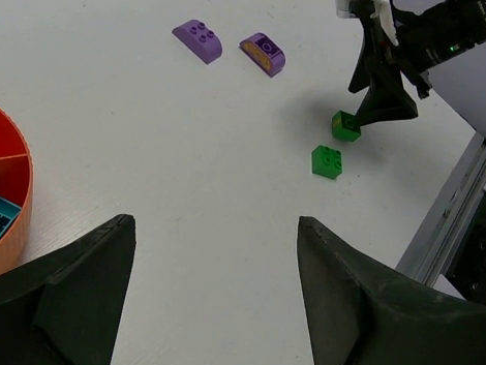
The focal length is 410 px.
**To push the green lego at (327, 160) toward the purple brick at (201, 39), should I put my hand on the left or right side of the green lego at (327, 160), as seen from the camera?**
Right.

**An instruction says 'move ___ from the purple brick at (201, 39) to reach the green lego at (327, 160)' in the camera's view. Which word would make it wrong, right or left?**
Left.

